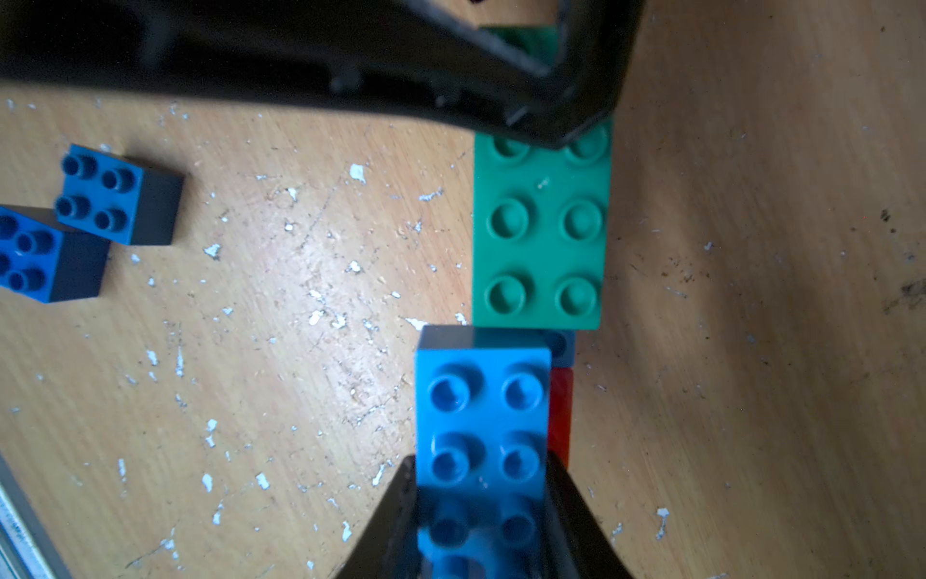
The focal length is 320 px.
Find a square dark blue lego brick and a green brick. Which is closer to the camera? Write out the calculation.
Square dark blue lego brick: at (120, 198), depth ≈ 13.6 cm
Green brick: at (541, 196), depth ≈ 7.1 cm
Comparison: 7.1 < 13.6
Closer: green brick
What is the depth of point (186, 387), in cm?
16.3
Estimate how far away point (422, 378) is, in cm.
6.9
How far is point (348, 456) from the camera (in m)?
0.164
